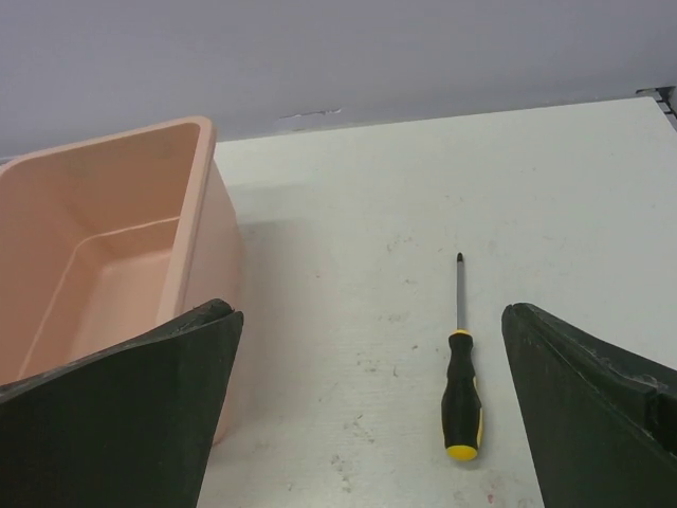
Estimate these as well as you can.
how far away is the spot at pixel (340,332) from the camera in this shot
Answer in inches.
roughly 16.4 inches
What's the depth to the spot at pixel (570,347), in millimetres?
roughly 97 millimetres
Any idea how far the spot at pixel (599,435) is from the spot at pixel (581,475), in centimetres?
roughly 1.4 centimetres
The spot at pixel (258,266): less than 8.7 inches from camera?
no
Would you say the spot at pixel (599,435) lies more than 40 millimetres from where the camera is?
yes
